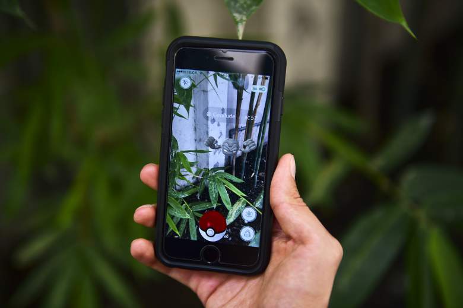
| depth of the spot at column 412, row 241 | 514 mm |
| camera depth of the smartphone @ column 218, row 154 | 409 mm |
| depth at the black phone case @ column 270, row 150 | 405 mm |
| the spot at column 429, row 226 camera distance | 517 mm |
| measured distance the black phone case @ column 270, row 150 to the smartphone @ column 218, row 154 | 34 mm |
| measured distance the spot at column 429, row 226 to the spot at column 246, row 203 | 185 mm |
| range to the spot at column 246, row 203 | 412 mm |
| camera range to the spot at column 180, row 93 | 414 mm |
